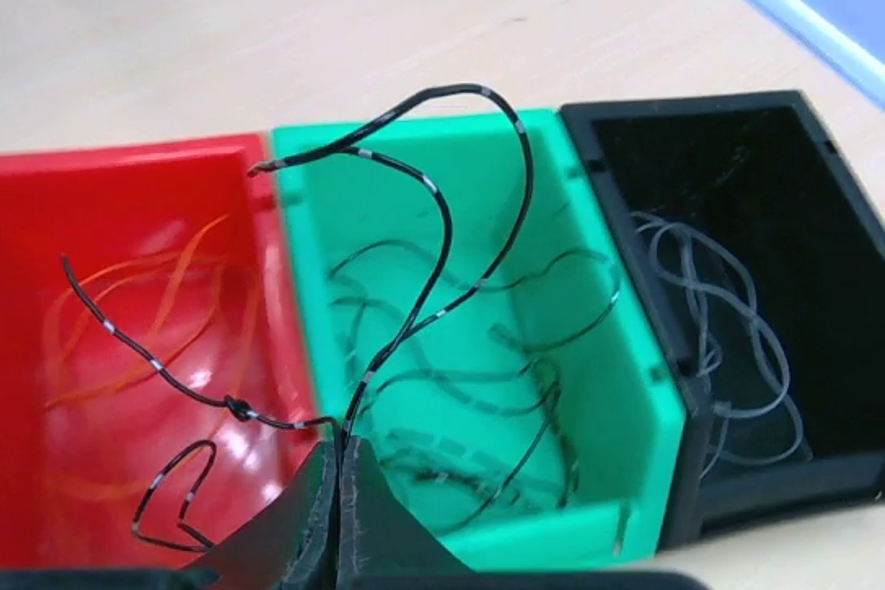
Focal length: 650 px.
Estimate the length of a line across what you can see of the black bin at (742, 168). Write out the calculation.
Physical span: about 18.2 cm
Opposite edges: (705, 98), (800, 510)
Span in the image = sqrt((800 - 705)^2 + (510 - 98)^2) = 423 px
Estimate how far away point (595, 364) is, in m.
0.252
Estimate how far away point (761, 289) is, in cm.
31.7
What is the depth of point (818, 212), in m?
0.280
